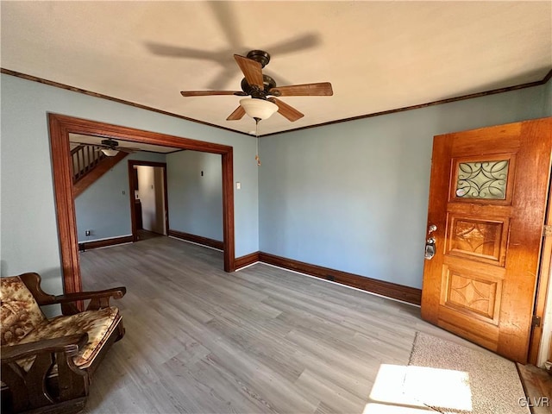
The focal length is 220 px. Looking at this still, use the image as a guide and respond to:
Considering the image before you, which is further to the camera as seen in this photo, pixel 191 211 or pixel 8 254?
pixel 191 211

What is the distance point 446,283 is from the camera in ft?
7.57

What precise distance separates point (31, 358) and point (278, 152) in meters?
3.63

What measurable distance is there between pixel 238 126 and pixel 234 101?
1.08 meters

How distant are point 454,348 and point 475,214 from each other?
1.26 m

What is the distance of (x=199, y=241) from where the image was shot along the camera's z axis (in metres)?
5.70

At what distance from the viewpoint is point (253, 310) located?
8.87 feet

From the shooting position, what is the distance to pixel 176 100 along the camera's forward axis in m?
2.52

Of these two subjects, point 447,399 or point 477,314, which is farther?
point 477,314

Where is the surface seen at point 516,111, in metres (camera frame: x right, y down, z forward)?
(2.34, -0.93, 2.17)

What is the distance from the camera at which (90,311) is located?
1.98 metres

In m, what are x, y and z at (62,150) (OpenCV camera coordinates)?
(-2.07, -0.55, 2.16)

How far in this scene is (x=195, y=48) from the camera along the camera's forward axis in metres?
1.57

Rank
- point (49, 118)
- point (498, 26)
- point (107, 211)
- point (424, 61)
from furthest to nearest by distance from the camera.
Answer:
1. point (107, 211)
2. point (49, 118)
3. point (424, 61)
4. point (498, 26)

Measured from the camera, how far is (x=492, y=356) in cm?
196

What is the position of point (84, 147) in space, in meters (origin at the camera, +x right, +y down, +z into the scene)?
(-4.61, -1.45, 5.38)

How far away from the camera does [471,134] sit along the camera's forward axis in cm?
208

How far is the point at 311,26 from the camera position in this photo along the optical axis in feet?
4.47

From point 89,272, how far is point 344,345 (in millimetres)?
4292

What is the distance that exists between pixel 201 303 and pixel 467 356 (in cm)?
280

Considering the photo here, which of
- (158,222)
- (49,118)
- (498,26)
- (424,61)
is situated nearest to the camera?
(498,26)

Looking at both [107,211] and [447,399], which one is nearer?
[447,399]

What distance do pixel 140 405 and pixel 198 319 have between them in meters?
1.00
